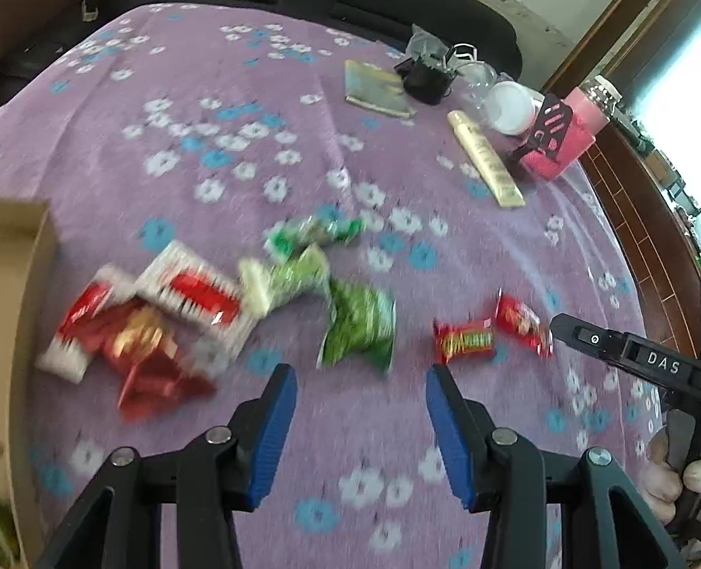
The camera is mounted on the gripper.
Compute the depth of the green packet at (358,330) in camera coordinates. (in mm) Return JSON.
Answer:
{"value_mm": 177}
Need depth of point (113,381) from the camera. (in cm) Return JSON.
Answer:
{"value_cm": 13.9}
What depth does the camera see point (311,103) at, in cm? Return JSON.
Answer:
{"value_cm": 30.3}
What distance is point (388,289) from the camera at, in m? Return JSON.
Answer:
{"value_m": 0.227}
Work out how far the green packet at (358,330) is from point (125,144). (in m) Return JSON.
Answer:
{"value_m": 0.229}
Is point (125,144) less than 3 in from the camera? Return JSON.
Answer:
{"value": false}
